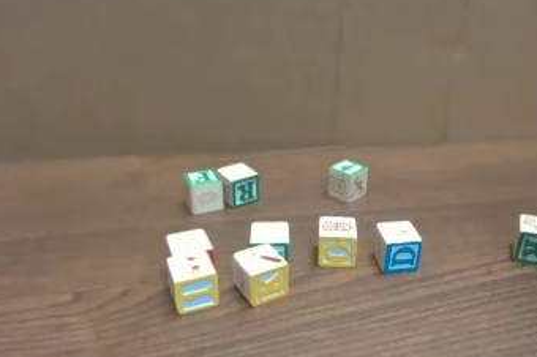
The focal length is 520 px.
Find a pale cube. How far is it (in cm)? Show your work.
Position in the image: (337, 228)
Edges: (337, 217), (337, 266)
Span in the image = 266 - 217 = 49 px
Real span ≈ 4.0 cm
Depth = focal length · real span / span in the image = 520 · 4.0 / 49 = 42.4 cm
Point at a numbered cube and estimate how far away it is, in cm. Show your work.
Position in the image: (395, 240)
Edges: (398, 221), (398, 272)
Span in the image = 272 - 221 = 51 px
Real span ≈ 4.1 cm
Depth = focal length · real span / span in the image = 520 · 4.1 / 51 = 41.8 cm
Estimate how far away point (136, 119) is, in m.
0.599
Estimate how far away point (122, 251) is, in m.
0.428
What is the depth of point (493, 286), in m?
0.406
